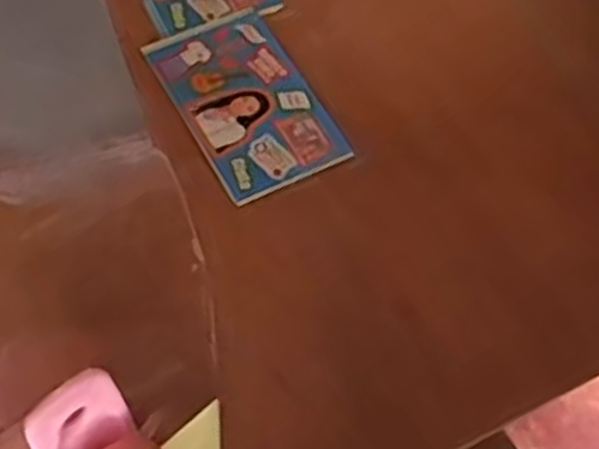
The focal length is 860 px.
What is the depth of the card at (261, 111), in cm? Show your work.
Edges: (203, 28), (299, 182)
Physical span ≈ 8.2 cm
Apparent span = √((299 - 203)² + (182 - 28)²) = 181 px
Distance from the camera = focal length × physical span / apparent span = 860 × 8.2 / 181 = 39.0 cm
